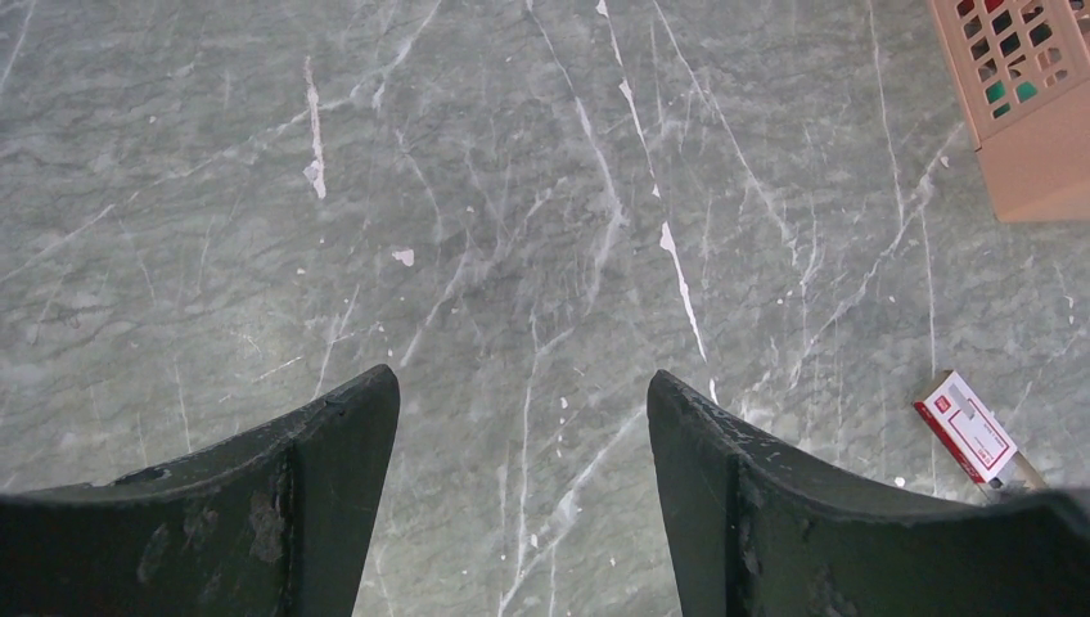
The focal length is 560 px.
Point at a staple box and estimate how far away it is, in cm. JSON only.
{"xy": [959, 418], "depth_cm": 38.0}
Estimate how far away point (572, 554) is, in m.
0.326
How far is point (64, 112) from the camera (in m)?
0.337
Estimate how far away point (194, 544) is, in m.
0.063
